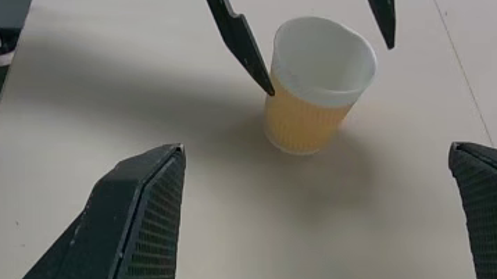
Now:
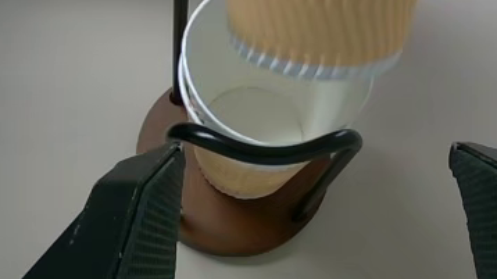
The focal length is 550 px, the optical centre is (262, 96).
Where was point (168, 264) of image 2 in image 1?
on the gripper
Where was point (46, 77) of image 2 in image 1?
out of view
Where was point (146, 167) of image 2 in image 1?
on the gripper
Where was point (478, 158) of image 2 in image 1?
on the gripper
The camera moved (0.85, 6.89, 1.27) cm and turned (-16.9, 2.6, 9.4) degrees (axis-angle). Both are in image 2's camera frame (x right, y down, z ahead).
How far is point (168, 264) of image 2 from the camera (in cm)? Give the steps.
Same point in image 1: it moves with the camera, so can't triangulate
Depth by eye: about 8.6 cm
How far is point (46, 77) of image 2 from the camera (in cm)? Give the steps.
Same point in image 1: out of view, so can't triangulate
Depth by eye: about 30.5 cm
